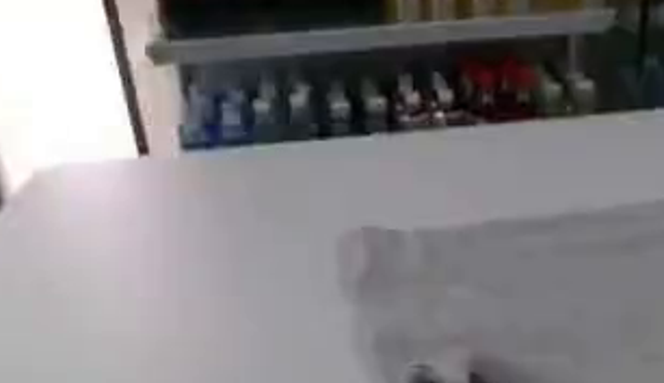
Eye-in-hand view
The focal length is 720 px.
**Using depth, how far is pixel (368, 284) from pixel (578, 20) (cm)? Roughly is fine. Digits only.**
109

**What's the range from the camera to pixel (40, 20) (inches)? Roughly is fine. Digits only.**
78

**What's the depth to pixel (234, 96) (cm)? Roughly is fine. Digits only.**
154

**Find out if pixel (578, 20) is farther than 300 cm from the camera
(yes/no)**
no

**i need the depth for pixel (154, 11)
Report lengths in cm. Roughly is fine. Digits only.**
141

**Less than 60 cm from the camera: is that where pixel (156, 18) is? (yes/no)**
no

